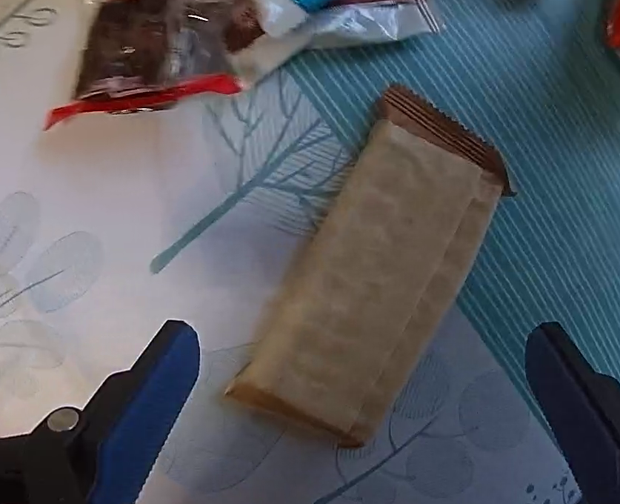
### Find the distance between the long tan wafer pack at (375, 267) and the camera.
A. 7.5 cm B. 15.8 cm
B. 15.8 cm

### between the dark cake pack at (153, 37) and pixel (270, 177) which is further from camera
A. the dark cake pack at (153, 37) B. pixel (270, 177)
B. pixel (270, 177)

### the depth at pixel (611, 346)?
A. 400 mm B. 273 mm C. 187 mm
C. 187 mm

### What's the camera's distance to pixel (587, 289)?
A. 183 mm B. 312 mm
A. 183 mm

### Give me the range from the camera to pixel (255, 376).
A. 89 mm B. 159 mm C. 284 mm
B. 159 mm

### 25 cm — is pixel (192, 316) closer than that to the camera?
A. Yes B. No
A. Yes

